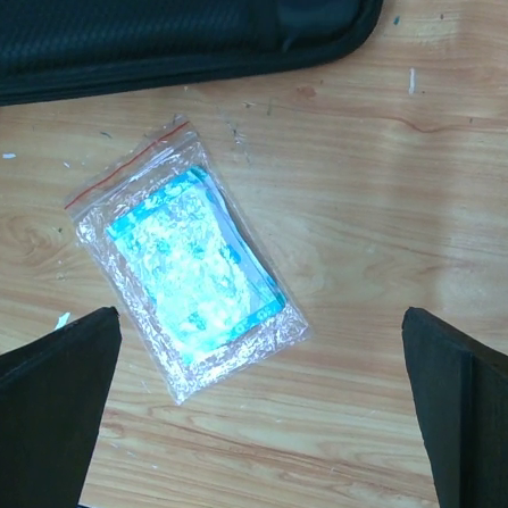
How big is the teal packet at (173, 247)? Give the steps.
Actual size ≈ 13.0 cm
Endpoints: (122, 160), (243, 366)
Size in pixels = sqrt((243 - 122)^2 + (366 - 160)^2) = 239 px
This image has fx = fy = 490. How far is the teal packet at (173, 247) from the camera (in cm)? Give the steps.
Distance from the camera = focal length * actual size / size in pixels = 490 * 13.0 / 239 = 26.7 cm
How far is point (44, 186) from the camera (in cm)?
28.0
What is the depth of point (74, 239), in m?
0.281
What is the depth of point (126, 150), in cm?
26.6
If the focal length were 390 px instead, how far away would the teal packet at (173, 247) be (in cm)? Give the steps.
Distance from the camera = focal length * actual size / size in pixels = 390 * 13.0 / 239 = 21.2 cm
